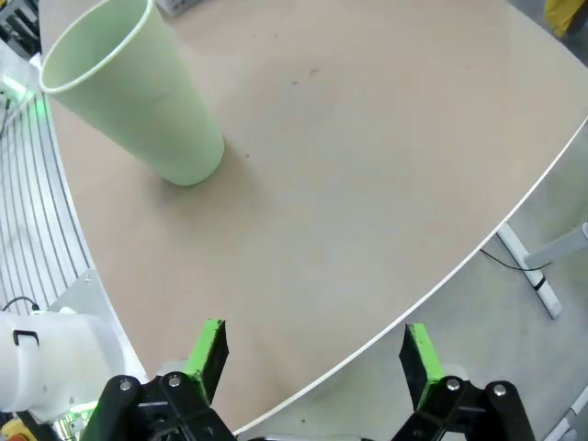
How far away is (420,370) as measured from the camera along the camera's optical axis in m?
0.12

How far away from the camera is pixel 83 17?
164mm

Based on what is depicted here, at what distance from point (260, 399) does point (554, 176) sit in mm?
1541

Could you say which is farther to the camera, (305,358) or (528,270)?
(528,270)

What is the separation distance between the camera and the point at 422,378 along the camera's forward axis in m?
0.11

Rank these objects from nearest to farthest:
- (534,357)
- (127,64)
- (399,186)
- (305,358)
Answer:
(127,64) < (305,358) < (399,186) < (534,357)

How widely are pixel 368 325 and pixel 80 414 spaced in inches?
15.00

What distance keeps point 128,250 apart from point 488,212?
31.8cm

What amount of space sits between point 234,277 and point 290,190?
0.276 feet

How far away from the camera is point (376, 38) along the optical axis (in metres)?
0.31

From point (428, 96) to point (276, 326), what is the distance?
0.24 metres

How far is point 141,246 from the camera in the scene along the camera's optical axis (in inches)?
11.15

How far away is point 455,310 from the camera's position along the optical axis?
994 mm

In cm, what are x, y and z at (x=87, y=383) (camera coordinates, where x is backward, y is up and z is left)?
(-32.2, -19.0, 25.3)

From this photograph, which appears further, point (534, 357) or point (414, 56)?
point (534, 357)

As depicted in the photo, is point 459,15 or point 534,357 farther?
point 534,357

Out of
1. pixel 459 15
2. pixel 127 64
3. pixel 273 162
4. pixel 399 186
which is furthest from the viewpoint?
pixel 459 15

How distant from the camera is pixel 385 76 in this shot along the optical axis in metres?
0.29

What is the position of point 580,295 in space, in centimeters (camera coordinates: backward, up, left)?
(-91.6, -25.5, -108.5)

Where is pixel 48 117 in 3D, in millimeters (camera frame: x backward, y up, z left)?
(-587, 254, 565)

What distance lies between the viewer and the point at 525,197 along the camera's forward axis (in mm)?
239

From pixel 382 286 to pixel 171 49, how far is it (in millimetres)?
219

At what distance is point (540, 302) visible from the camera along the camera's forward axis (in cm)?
93.7
